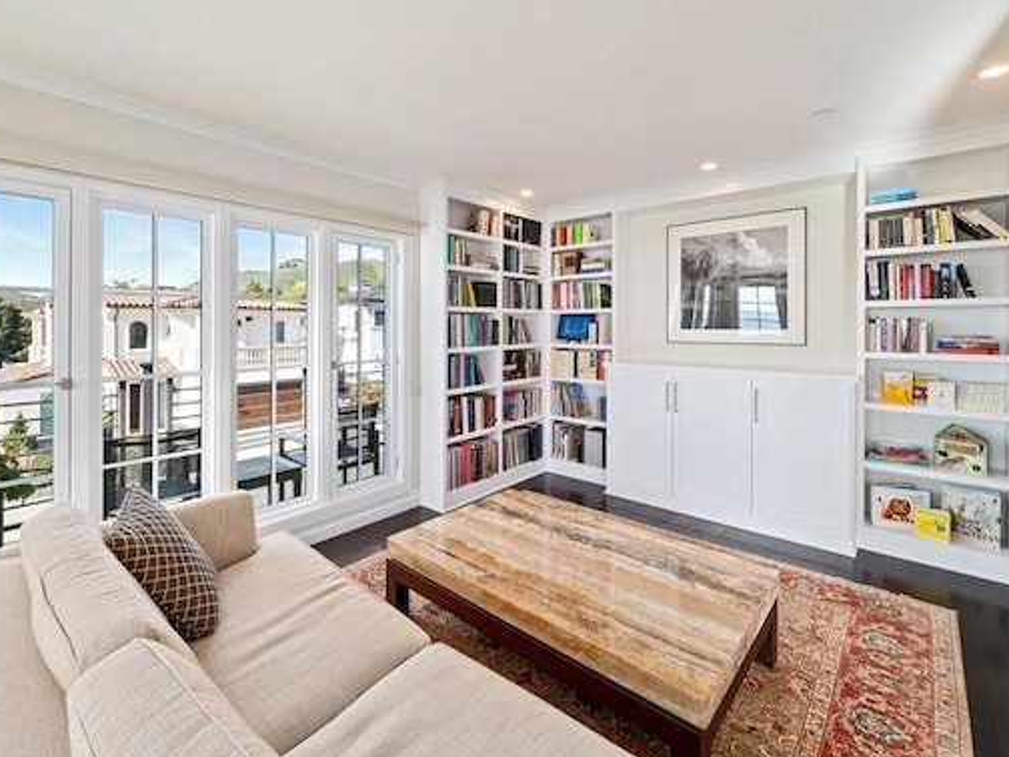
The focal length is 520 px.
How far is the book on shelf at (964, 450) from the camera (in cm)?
286.0
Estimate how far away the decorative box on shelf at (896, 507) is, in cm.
301.4
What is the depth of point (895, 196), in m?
3.000
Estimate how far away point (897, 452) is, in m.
3.045
